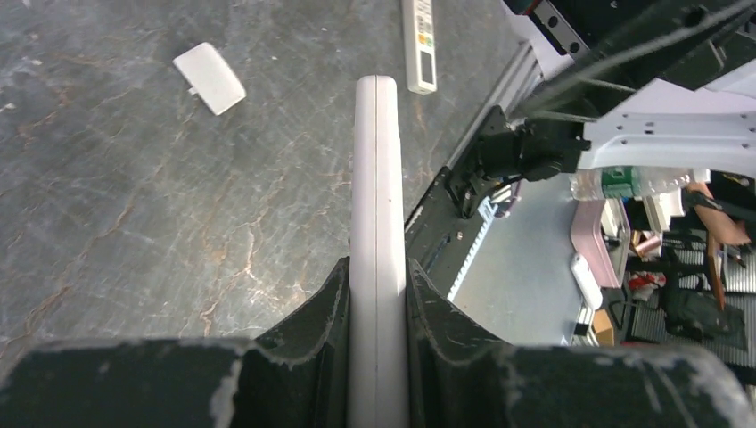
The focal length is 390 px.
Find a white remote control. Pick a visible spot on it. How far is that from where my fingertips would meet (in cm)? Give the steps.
Where the fingertips would meet: pixel (379, 263), depth ≈ 14.9 cm
White remote control: pixel (418, 69), depth ≈ 45.8 cm
Ahead = object depth - fingertip depth = 45.8 - 14.9 = 30.9 cm
Right of the fingertips ≈ 4.3 cm
Down from the fingertips ≈ -19.3 cm
Distance = sqrt(ahead^2 + right^2 + down^2) = sqrt(30.9^2 + 4.3^2 + (-19.3)^2) = 36.7 cm
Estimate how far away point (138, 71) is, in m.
0.269
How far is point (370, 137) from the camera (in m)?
0.134
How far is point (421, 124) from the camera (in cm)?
48.5
